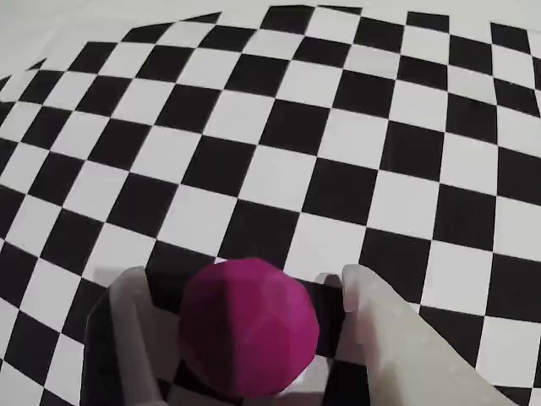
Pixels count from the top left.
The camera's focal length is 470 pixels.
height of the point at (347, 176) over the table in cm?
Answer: 0.0 centimetres.
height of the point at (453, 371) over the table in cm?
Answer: 4.9 centimetres.
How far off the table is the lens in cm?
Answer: 12.3 centimetres.
